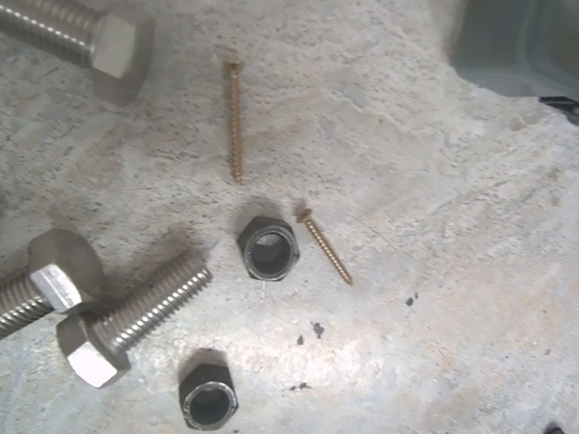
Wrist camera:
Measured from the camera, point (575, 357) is 23 centimetres away.
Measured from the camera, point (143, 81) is 14 centimetres away.
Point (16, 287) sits 13 centimetres from the camera.
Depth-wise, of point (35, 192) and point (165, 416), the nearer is point (35, 192).
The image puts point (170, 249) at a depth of 15 centimetres.
